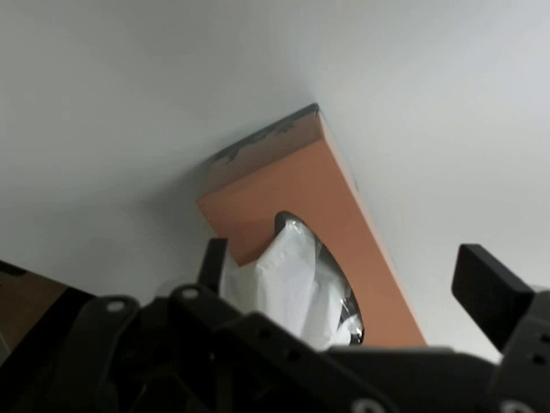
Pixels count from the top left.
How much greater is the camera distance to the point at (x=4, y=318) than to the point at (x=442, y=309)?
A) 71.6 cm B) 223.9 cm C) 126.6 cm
C
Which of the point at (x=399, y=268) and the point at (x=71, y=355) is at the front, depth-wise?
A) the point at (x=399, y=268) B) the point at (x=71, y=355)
B
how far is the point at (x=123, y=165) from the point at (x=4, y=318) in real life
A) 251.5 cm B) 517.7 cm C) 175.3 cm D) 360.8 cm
C
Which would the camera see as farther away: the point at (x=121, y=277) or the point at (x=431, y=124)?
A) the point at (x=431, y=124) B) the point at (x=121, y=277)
B
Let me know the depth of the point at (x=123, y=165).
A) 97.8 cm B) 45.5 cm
B
